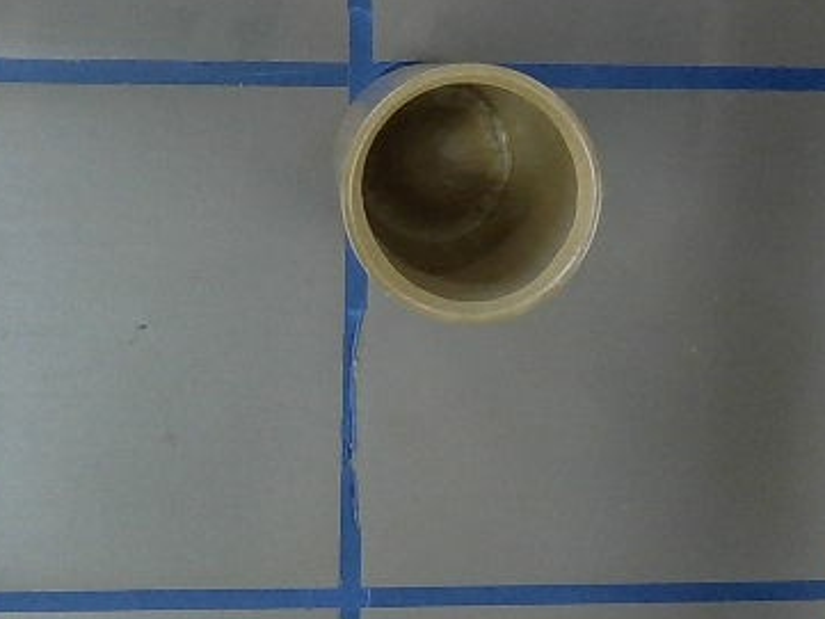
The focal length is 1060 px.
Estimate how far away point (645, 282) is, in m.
0.47
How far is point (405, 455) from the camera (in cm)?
48.3
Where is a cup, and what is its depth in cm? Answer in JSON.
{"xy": [469, 170], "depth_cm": 44.5}
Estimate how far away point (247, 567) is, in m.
0.49
